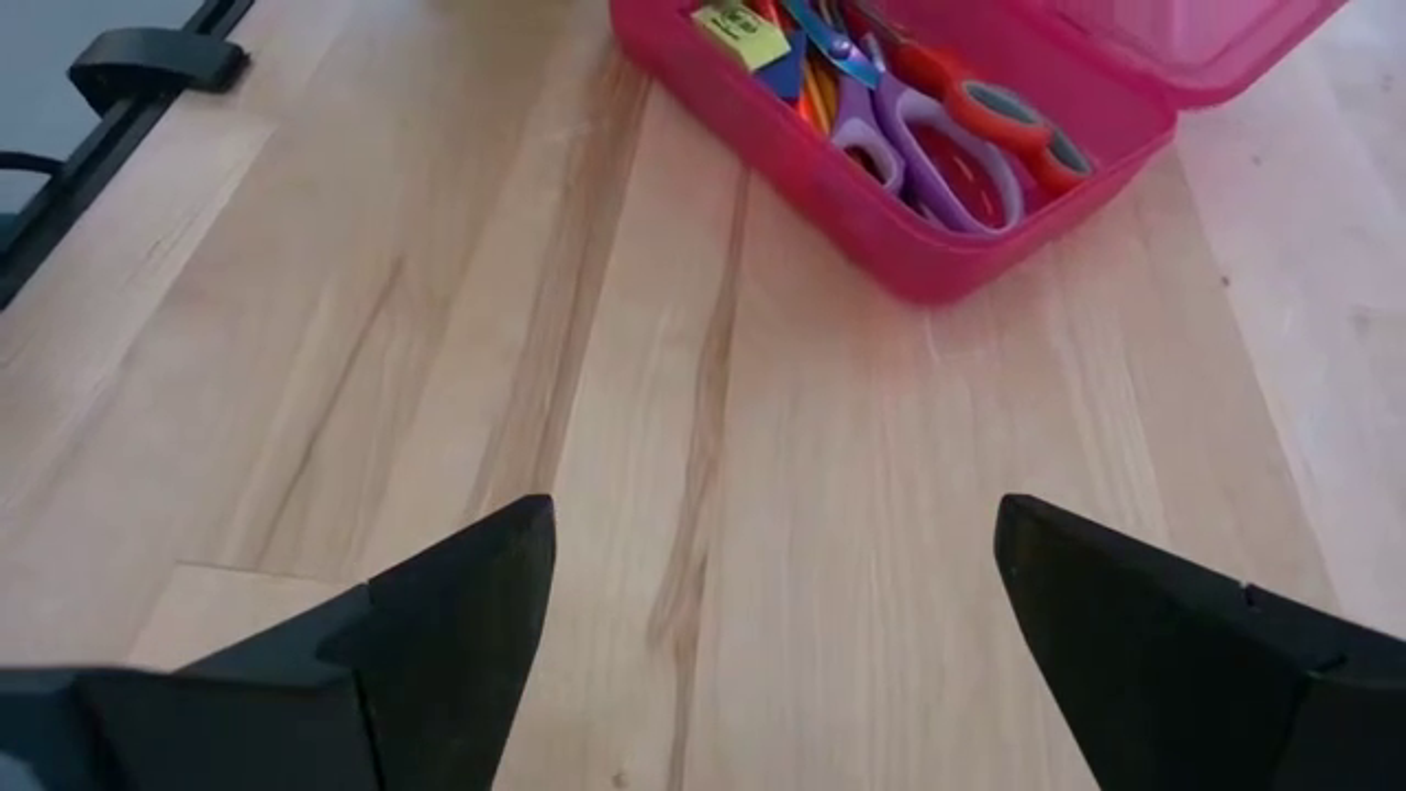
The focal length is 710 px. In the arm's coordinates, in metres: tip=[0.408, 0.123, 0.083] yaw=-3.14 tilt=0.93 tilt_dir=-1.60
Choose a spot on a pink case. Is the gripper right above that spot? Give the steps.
Pink case: pixel (1114, 62)
Going straight down, the gripper lands at: (727, 657)
Error right in the image ≈ 0.153 m
Error up in the image ≈ 0.219 m
Image right, in the arm's axes = (cos(yaw), sin(yaw)) = (cos(-3.14), sin(-3.14)) = (-1.000, -0.002)
Image up, in the arm's axes = (-sin(yaw), cos(yaw)) = (0.002, -1.000)
Move = error right × image right + error up × image up = 0.153 × (-1.000, -0.002) + 0.219 × (0.002, -1.000) = (-0.153, -0.219) m
New position = tip + move = (0.408, 0.123) + (-0.153, -0.219) = (0.255, -0.096) m
Length of the move = √((-0.153)² + (-0.219)²) = 0.267 m
Lined up (within 0.02 m)? 0.267 ≥ 0.02, so no
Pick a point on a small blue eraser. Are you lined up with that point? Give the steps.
Small blue eraser: pixel (787, 75)
Going straight down, the gripper lands at: (727, 657)
Error right in the image ≈ 0.025 m
Error up in the image ≈ 0.222 m
Image right, in the arm's axes = (cos(yaw), sin(yaw)) = (cos(-3.14), sin(-3.14)) = (-1.000, -0.002)
Image up, in the arm's axes = (-sin(yaw), cos(yaw)) = (0.002, -1.000)
Move = error right × image right + error up × image up = 0.025 × (-1.000, -0.002) + 0.222 × (0.002, -1.000) = (-0.025, -0.222) m
New position = tip + move = (0.408, 0.123) + (-0.025, -0.222) = (0.383, -0.099) m
Length of the move = √((-0.025)² + (-0.222)²) = 0.223 m
Lined up (within 0.02 m)? 0.223 ≥ 0.02, so no
